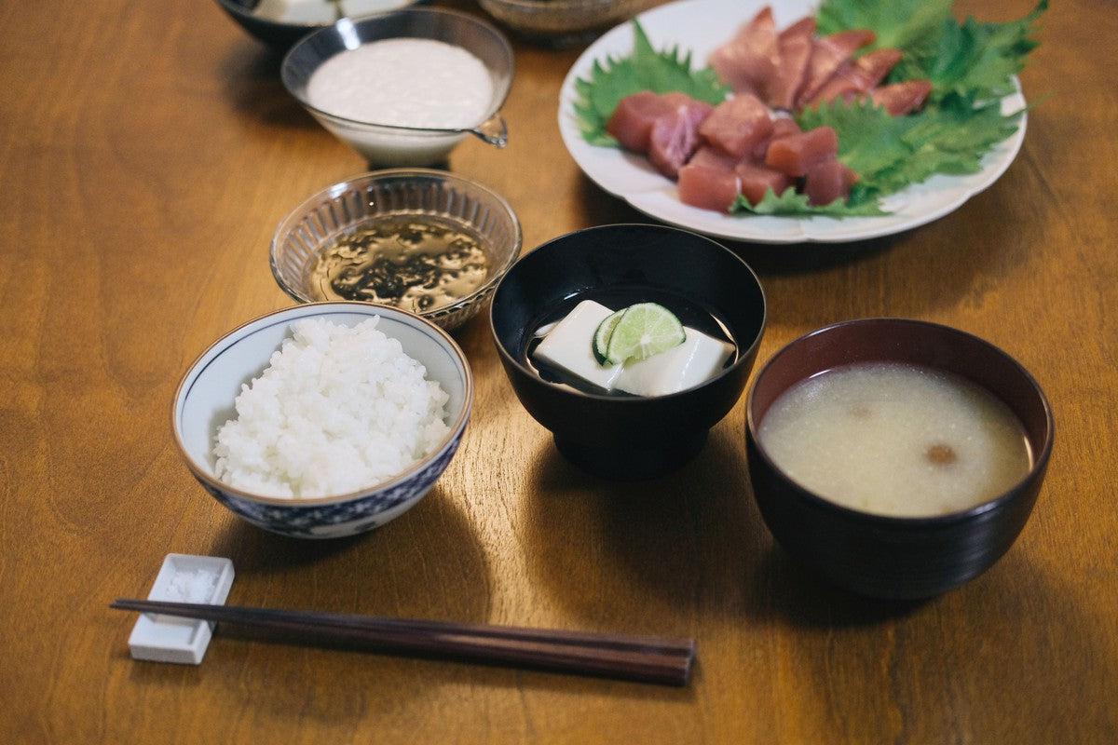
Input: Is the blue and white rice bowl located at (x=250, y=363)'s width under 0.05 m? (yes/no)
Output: No
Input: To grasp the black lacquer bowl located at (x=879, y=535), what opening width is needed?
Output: 0.103 m
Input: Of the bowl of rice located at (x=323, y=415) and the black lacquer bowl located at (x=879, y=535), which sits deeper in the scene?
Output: The bowl of rice
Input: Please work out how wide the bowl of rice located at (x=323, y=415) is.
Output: 0.119 m
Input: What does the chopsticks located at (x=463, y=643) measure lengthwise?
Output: 0.213 m
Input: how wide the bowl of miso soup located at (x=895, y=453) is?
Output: 0.110 m
